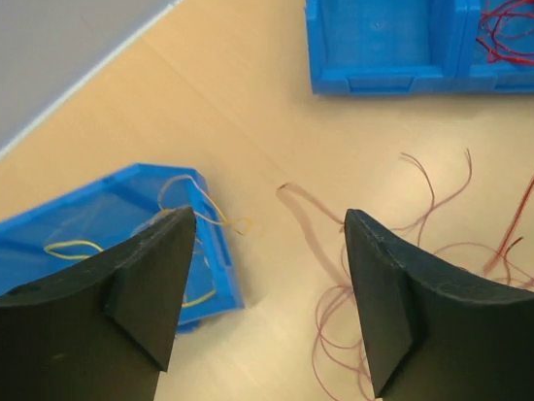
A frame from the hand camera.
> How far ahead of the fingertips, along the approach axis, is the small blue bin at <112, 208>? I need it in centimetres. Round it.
14
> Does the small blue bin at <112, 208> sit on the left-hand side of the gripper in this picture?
Yep
